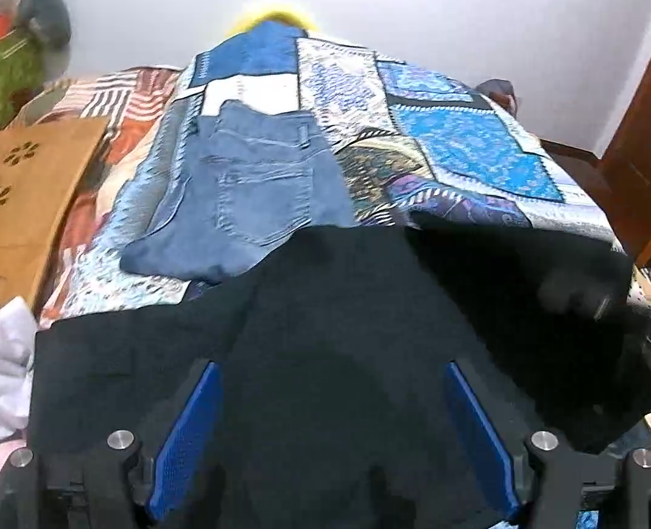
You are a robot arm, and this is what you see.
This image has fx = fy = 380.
Along the camera's viewing axis, the black pants at pixel (330, 364) are 220 mm out.
The scene depth at the spot at pixel (42, 110) is 658 mm.
distance from the black pants at pixel (330, 364) to the spot at pixel (581, 203) is roughly 558 mm
In camera coordinates, the spot at pixel (595, 291) has a depth of 165 mm.
